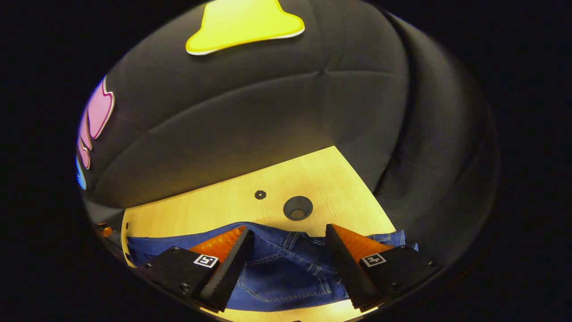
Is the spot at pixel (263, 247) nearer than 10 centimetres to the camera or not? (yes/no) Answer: no
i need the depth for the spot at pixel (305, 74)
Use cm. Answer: about 18.3 centimetres
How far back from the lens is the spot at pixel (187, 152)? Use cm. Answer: about 21.4 centimetres
